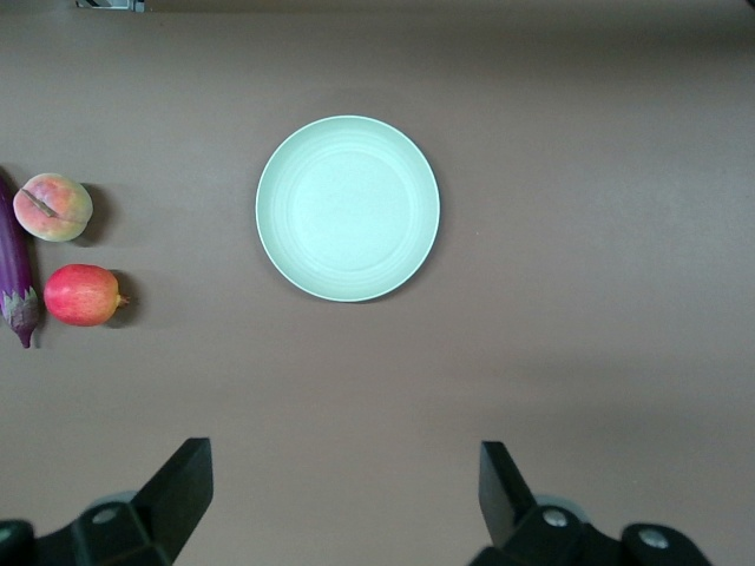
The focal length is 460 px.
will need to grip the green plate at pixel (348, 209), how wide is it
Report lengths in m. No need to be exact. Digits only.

0.23

